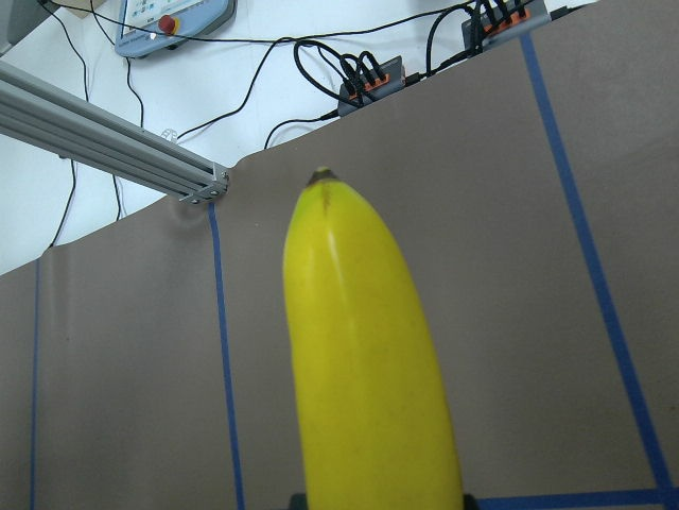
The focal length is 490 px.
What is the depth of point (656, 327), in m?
0.365
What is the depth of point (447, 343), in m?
0.443
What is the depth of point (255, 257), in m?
0.577
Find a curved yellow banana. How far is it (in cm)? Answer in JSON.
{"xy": [378, 443], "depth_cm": 11.9}
